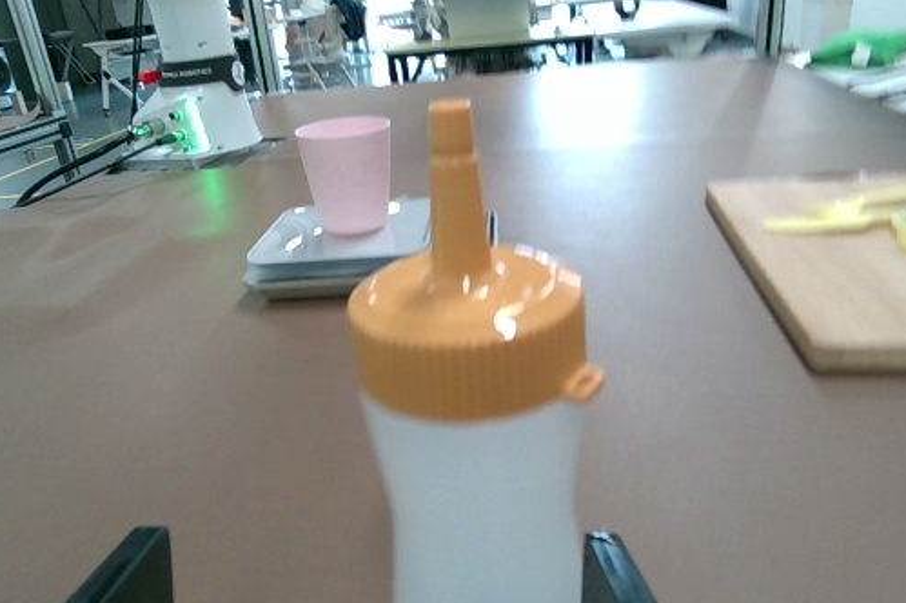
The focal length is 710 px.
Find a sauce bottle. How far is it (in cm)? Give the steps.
Position in the image: (471, 487)
Endpoints: (370, 425), (590, 401)
Size in the image = sqrt((590 - 370)^2 + (425 - 401)^2) = 221 px
Actual size: about 4.8 cm
Distance from the camera = focal length * actual size / size in the image = 710 * 4.8 / 221 = 15.4 cm
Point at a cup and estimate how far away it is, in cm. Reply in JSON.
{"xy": [344, 173], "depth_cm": 54.2}
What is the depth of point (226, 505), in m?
0.339
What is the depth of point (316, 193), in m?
0.565
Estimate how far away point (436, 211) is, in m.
0.147
